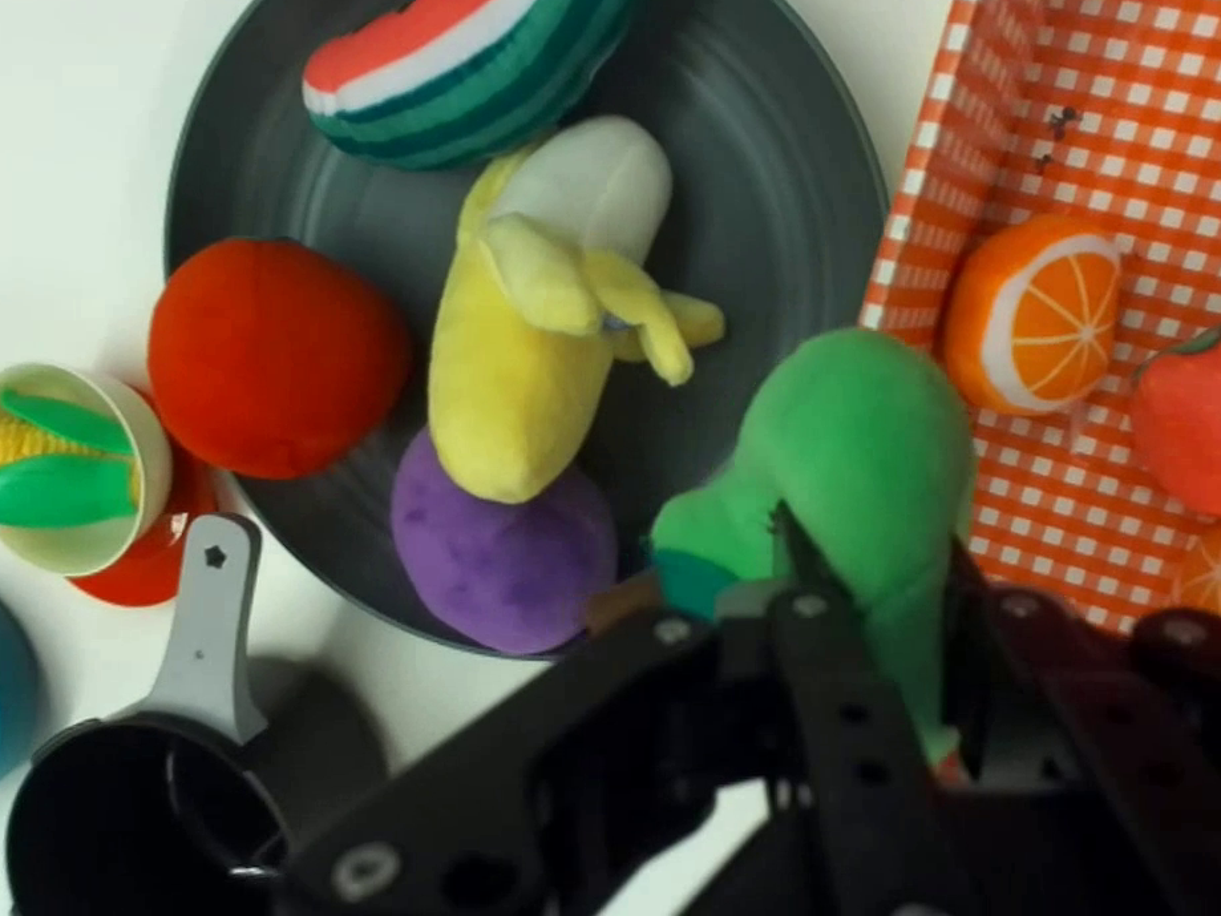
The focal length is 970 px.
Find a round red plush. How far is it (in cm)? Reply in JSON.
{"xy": [278, 359], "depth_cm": 29.9}
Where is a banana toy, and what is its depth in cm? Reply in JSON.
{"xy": [556, 309], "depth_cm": 25.0}
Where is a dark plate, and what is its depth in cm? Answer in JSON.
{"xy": [720, 76], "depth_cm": 31.6}
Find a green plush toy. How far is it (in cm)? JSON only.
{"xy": [857, 435], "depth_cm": 15.2}
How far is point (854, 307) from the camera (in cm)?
30.6
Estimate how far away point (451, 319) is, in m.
0.28
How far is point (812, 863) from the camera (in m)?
0.08
